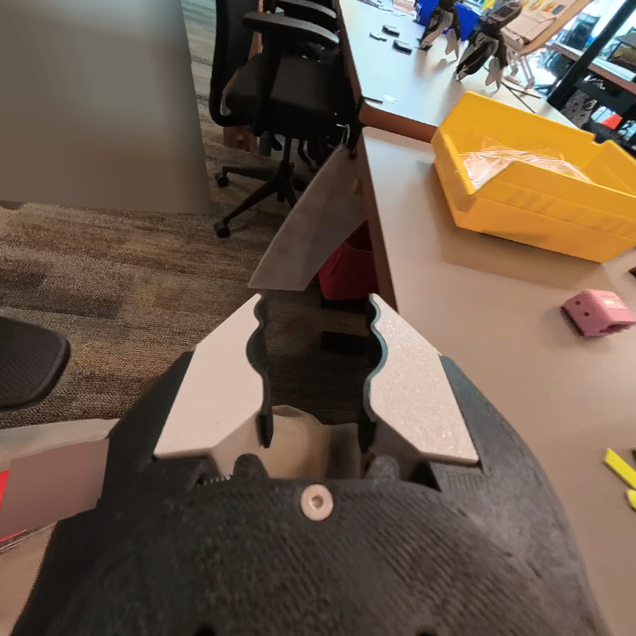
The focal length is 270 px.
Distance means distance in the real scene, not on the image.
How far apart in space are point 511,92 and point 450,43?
0.896ft

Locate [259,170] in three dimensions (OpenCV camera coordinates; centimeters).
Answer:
(-28.7, -72.0, 130.2)

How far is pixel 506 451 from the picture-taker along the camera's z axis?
2.46 inches

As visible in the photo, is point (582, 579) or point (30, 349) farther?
point (30, 349)

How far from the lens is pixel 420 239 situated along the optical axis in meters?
0.35

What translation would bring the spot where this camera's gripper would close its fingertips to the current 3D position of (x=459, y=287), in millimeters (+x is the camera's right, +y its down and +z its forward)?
(168, -22, 164)

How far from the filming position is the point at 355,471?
205mm

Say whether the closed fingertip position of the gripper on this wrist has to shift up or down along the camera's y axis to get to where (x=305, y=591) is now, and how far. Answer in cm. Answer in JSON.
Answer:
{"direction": "down", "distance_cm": 5.5}

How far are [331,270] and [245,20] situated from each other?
2.292 ft

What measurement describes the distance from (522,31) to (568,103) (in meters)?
2.50

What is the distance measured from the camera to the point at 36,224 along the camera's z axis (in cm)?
104.9

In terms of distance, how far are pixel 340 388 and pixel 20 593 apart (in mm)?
860

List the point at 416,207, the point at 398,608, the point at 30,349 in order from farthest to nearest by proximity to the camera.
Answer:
the point at 416,207
the point at 30,349
the point at 398,608

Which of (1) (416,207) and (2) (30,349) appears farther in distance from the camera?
(1) (416,207)

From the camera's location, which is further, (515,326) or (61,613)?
(515,326)

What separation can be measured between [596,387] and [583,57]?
61.15 inches

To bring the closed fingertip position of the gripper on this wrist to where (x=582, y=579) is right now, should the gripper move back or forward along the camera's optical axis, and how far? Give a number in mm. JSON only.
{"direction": "back", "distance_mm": 108}

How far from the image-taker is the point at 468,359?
261mm

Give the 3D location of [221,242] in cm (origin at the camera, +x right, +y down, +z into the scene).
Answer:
(-44.2, -34.5, 121.7)

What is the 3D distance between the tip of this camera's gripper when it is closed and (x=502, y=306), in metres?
0.27

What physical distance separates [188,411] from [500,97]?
119.1cm

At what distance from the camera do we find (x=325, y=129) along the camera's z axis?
0.91 meters

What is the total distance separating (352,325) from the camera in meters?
1.14

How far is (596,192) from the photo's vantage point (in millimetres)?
322

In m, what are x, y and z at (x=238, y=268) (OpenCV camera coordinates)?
(-0.344, -0.214, 1.161)

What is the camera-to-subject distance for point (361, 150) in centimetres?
48.0

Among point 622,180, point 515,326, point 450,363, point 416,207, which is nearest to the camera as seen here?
point 450,363
